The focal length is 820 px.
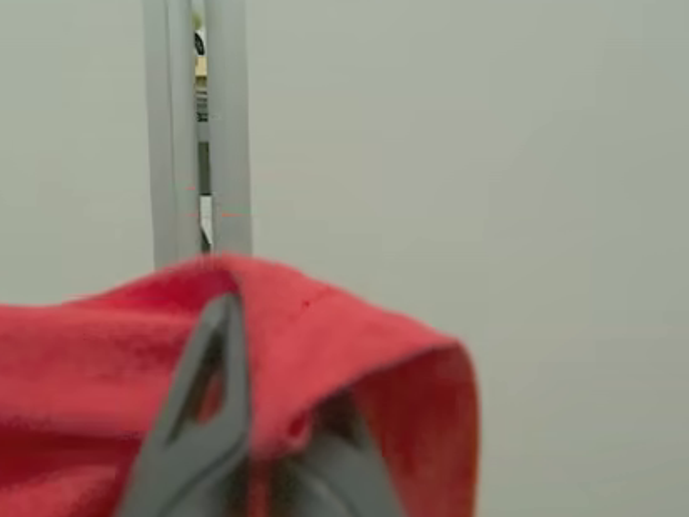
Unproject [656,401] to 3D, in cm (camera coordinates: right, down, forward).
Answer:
(23.1, 10.6, 62.7)

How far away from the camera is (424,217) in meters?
0.61

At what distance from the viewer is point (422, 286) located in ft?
2.05

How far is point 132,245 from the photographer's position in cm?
63.4

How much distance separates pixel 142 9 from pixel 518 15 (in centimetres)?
27.1

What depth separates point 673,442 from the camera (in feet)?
2.07

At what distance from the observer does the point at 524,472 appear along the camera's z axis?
0.64 m

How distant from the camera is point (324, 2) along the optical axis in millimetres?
593

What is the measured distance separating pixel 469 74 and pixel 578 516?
0.35 m

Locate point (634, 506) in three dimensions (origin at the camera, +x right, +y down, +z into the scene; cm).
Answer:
(22.2, 19.0, 64.2)

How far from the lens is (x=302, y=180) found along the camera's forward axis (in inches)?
24.30

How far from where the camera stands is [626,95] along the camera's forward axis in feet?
1.92

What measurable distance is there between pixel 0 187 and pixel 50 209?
4.5cm

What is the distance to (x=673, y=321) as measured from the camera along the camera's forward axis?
24.23 inches

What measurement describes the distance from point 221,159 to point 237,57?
0.251 feet

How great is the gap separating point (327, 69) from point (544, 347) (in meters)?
0.26

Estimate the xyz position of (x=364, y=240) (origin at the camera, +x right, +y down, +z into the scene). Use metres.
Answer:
(0.014, -0.014, 0.621)

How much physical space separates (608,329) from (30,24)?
1.610ft
